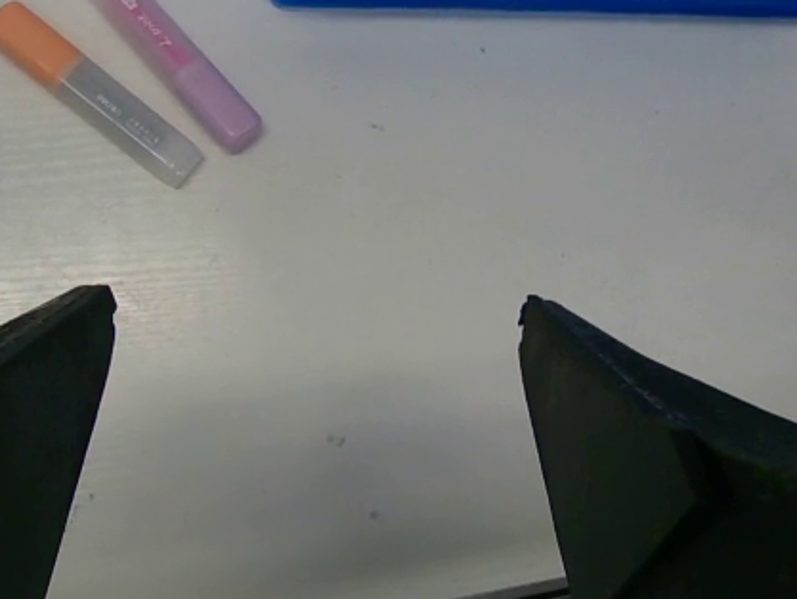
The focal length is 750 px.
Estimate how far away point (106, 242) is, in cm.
36.1
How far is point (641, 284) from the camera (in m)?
0.412
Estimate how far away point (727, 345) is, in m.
0.416
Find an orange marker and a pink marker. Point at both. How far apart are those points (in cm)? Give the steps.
Orange marker: at (18, 31), depth ≈ 35.2 cm
Pink marker: at (234, 123), depth ≈ 36.7 cm
Difference across the image ≈ 10.8 cm
Depth difference = 36.7 - 35.2 = 1.5 cm
Distance = √(difference across the image² + depth difference²) = √(10.8² + 1.5²) = 10.9 cm
